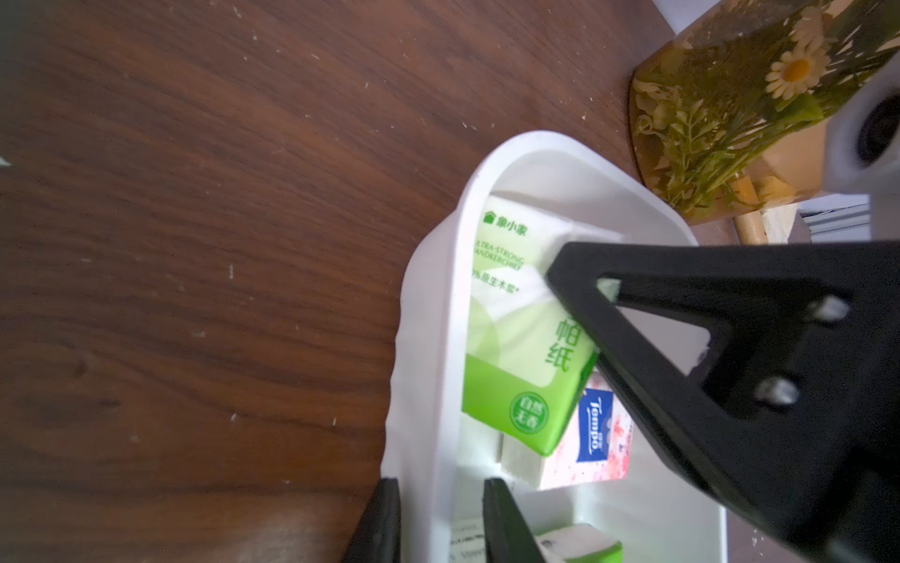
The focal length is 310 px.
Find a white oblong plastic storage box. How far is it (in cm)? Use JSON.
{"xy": [542, 169], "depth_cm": 10.9}
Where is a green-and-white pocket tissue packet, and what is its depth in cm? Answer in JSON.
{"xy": [529, 348], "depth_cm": 9.9}
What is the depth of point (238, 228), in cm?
11.0
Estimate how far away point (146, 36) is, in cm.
10.1
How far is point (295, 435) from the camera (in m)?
0.114
